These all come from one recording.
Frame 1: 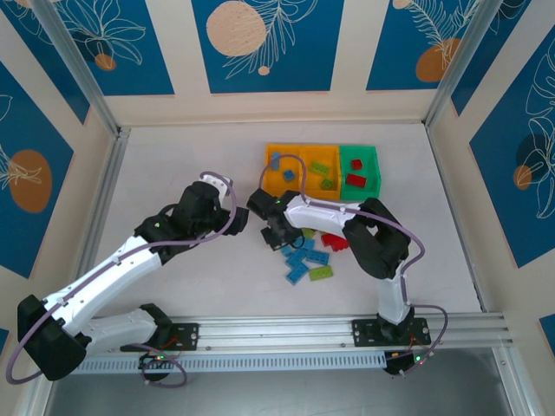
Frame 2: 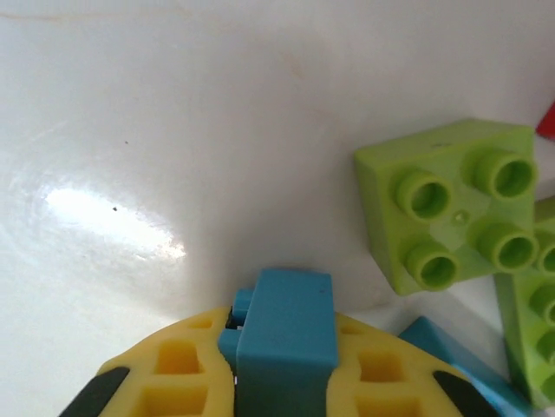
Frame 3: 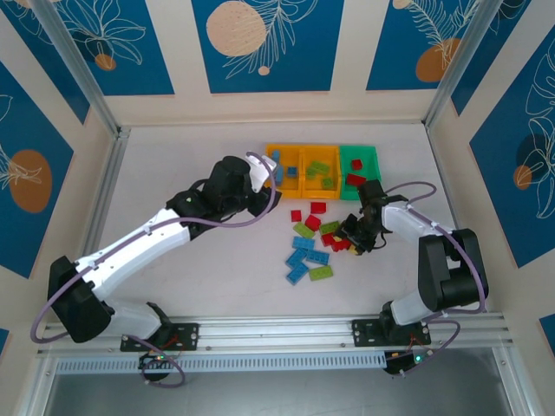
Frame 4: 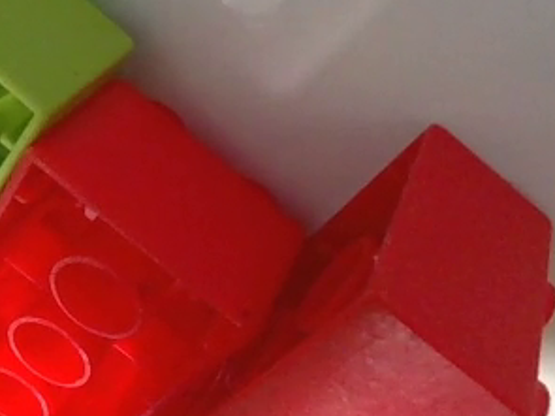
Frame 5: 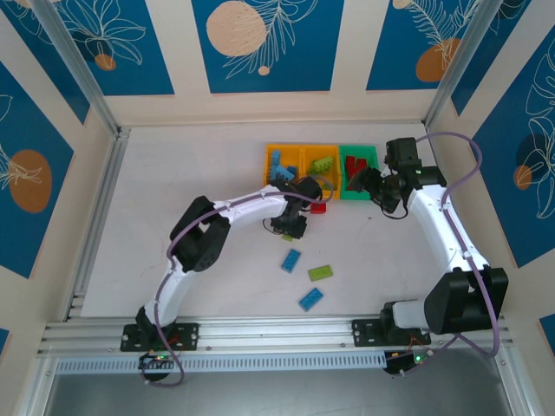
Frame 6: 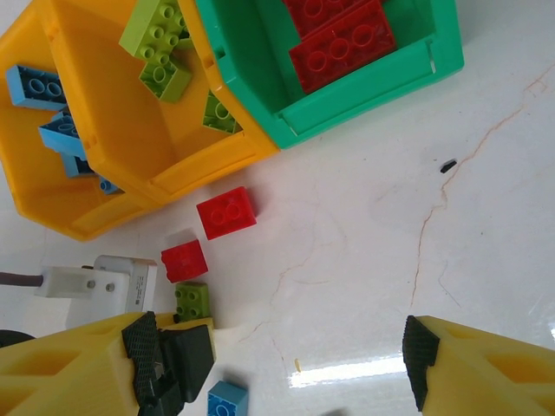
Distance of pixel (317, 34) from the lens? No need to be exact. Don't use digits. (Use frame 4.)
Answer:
eight centimetres
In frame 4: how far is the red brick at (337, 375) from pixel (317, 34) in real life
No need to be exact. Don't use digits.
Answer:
four centimetres
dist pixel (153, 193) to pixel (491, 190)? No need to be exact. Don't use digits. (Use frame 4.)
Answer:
four centimetres
